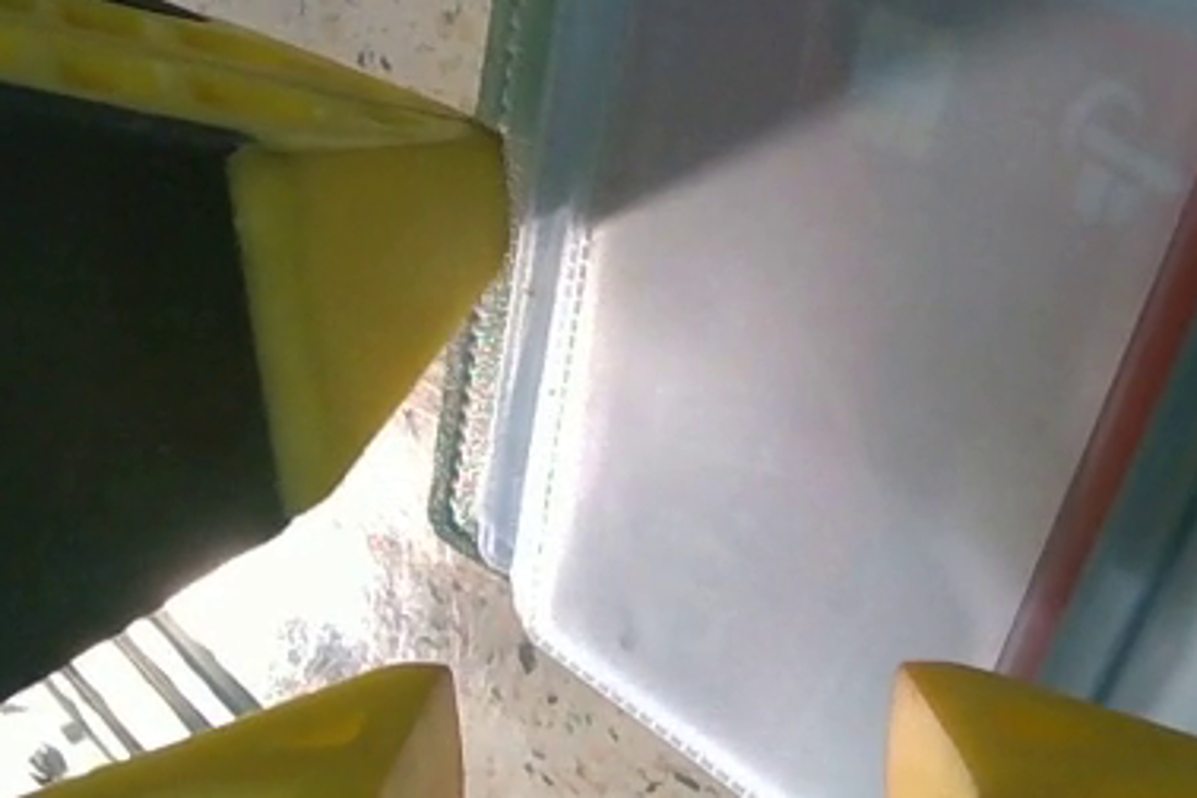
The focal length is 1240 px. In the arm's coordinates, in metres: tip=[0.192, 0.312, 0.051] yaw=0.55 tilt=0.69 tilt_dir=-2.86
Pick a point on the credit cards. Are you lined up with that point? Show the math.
Credit cards: pixel (1157, 378)
Going straight down, the gripper lands at: (867, 567)
Error right in the image ≈ 0.024 m
Error up in the image ≈ 0.024 m
Image right, in the arm's axes = (cos(yaw), sin(yaw)) = (cos(0.55), sin(0.55)) = (0.853, 0.523)
Image up, in the arm's axes = (-sin(yaw), cos(yaw)) = (-0.523, 0.853)
Move = error right · image right + error up · image up = 0.024 · (0.853, 0.523) + 0.024 · (-0.523, 0.853) = (0.008, 0.033) m
Goal = tip + move = (0.192, 0.312) + (0.008, 0.033) = (0.200, 0.345) m
Distance to move = √(0.008² + 0.033²) = 0.034 m
Lined up (within 0.02 m)? 0.034 ≥ 0.02, so no
